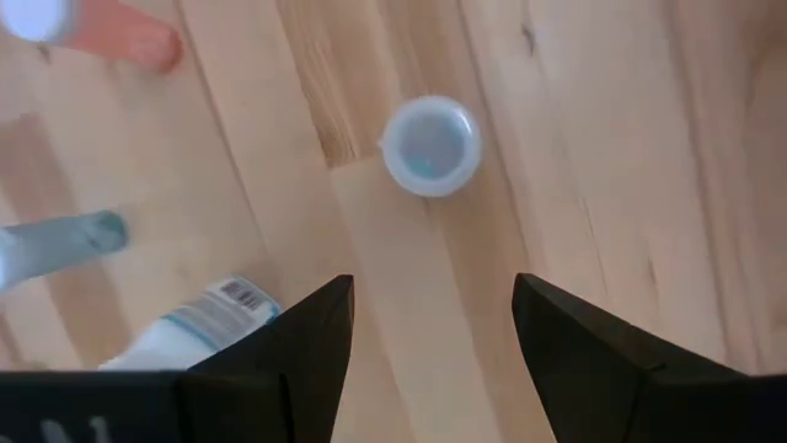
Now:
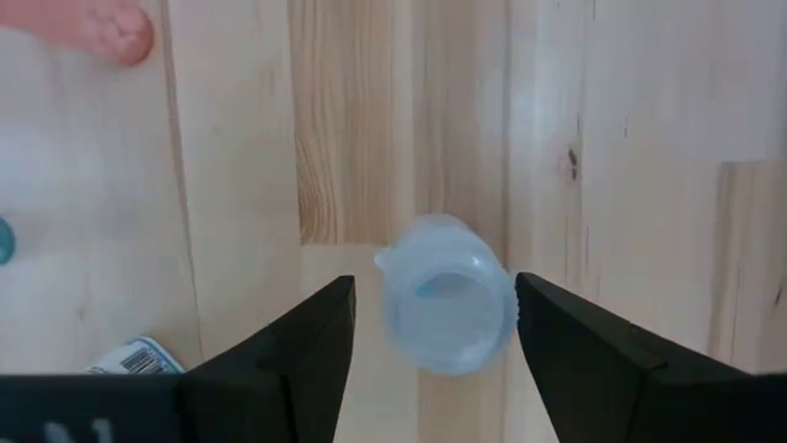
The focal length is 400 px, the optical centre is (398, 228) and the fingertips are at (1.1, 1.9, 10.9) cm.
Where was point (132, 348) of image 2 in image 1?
[224, 281]
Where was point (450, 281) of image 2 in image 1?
[439, 133]
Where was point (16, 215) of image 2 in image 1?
[123, 210]
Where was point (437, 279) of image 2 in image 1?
[428, 139]
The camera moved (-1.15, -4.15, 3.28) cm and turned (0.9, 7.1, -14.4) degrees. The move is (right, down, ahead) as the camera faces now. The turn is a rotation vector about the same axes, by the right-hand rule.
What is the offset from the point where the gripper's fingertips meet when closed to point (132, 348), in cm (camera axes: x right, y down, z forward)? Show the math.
Same point in image 1: (224, 281)
Lens distortion: small
Corrected for the turn = (224, 281) rotated by (-0.9, -7.1, 14.4) degrees = (152, 237)
Shift in y = 237 - 348 = -111 px
Pixels from centre = 237 - 228 = 9 px
Depth = (focal length * move down - pixels from centre * move ahead) / shift = (400 * (-4.15) - 9 * 3.28) / (-111) = (-1660 - 29.52) / (-111) = -1689.52 / (-111) = 15.2 cm
Right of the camera ≈ -10.3 cm
Down from the camera ≈ 4.6 cm
Offset = (right, down, depth) - fingertips = (-10.3, 4.6, 15.2) - (1.1, 1.9, 10.9) = (-11.4, 2.7, 4.3) cm
If I closed now, would that point be between the fingertips? no
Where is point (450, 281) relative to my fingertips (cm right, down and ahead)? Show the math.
Same point in image 1: (439, 133)
Lens distortion: small
Corrected for the turn = (439, 133) rotated by (-0.9, -7.1, 14.4) degrees = (411, 147)
Shift in y = 147 - 281 = -134 px
Pixels from centre = 147 - 228 = -81 px
Depth = (focal length * move down - pixels from centre * move ahead) / shift = (400 * (-4.15) - (-81) * 3.28) / (-134) = (-1660 - (-265.68)) / (-134) = -1394.32 / (-134) = 10.4 cm
Right of the camera = (x - centre x) * depth / focal length = (450 - 398) * 10.4 / 400 = 1.4 cm
Down from the camera = (y - centre y) * depth / focal length = (281 - 228) * 10.4 / 400 = 1.4 cm
Offset = (right, down, depth) - fingertips = (1.4, 1.4, 10.4) - (1.1, 1.9, 10.9) = (0.3, -0.5, -0.5) cm
If I closed now, would that point be between the fingertips? yes
